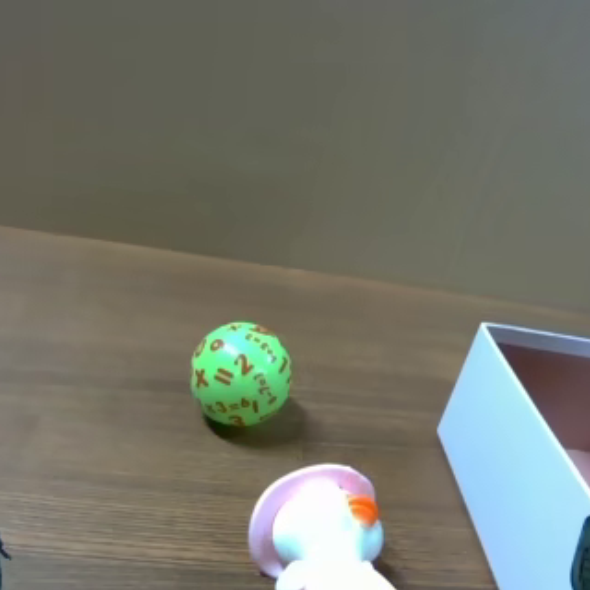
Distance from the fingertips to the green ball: 25.9 cm.
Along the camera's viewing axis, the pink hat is 29.7 cm out.
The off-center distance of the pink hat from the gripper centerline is 2.2 cm right.
